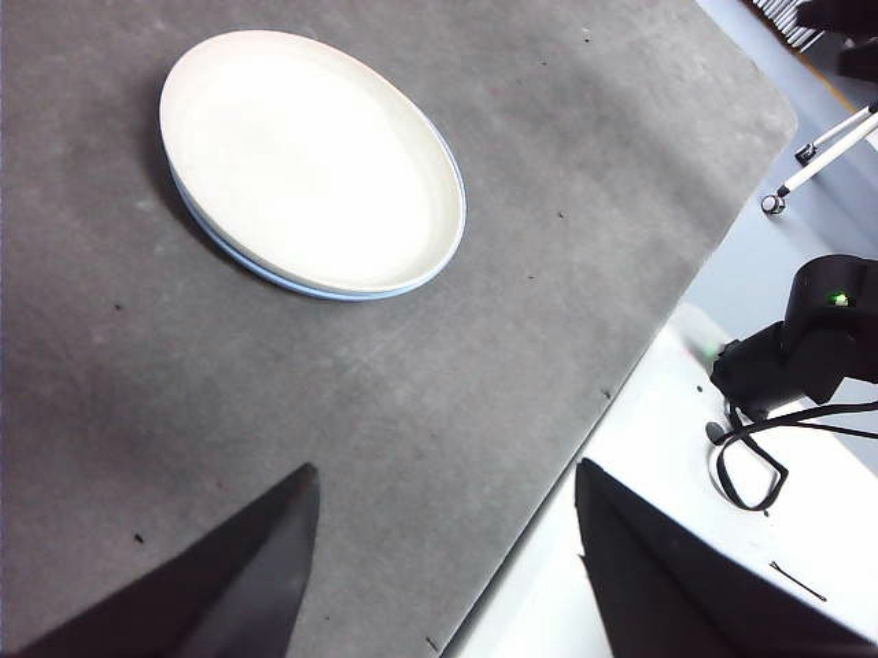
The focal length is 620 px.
**How far does the hand need to go straight ahead to be even with the white plate located at (312, 167)?**
343 mm

**Relative to where the hand is now, is the white plate located at (312, 167) left or right?**
Left

